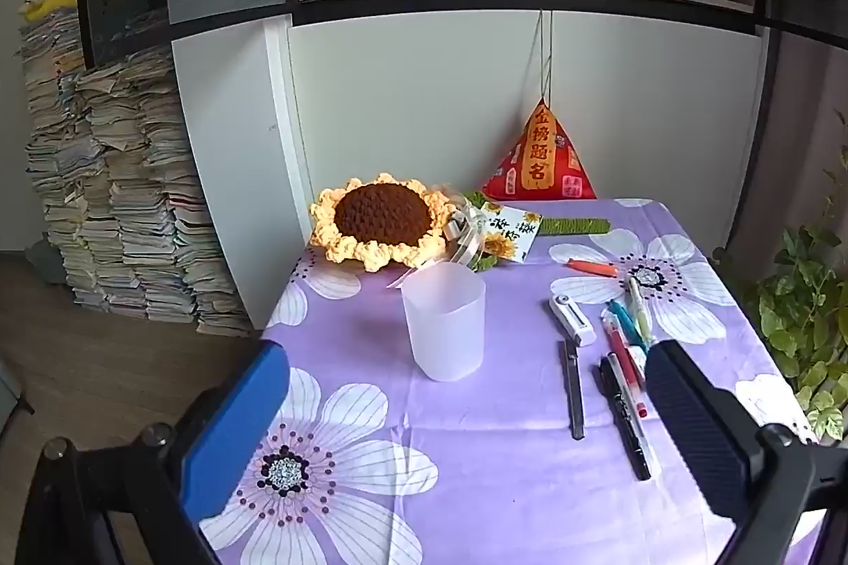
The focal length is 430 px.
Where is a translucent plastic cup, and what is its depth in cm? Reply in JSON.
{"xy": [444, 296], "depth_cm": 40.2}
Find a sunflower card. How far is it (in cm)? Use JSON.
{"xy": [510, 228], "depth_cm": 58.8}
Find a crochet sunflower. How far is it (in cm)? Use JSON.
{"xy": [383, 221], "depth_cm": 53.7}
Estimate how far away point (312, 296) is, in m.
0.508
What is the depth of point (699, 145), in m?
0.887
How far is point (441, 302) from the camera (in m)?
0.399
